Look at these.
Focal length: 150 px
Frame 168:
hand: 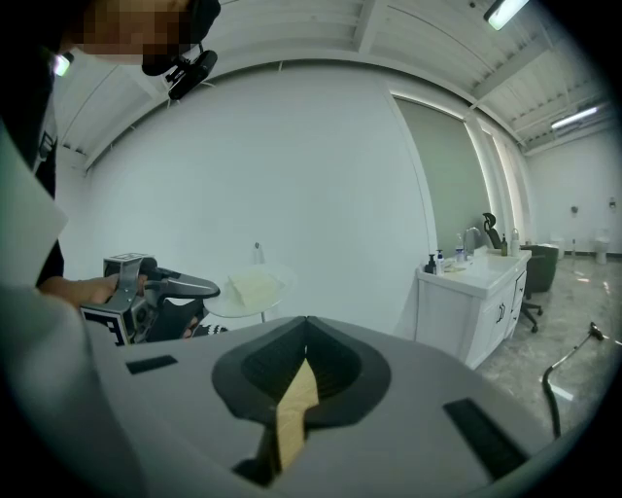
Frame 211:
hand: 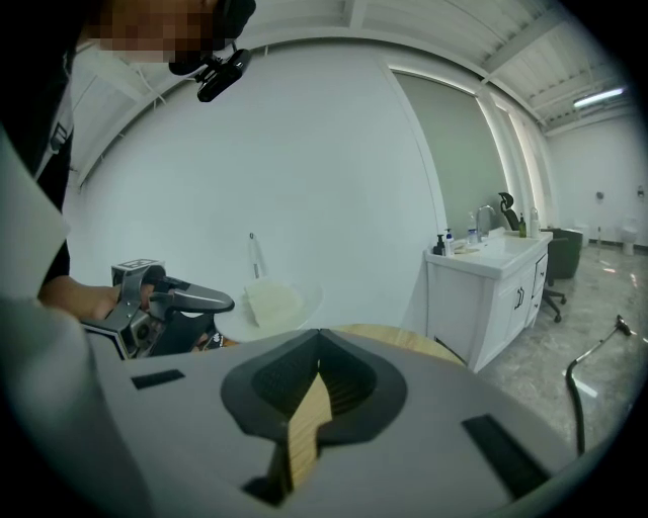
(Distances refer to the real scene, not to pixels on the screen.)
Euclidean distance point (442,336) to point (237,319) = 1159 mm
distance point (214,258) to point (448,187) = 1731 mm
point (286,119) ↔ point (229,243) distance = 818 mm
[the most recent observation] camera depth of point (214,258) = 806 mm
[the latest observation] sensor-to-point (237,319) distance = 163 mm
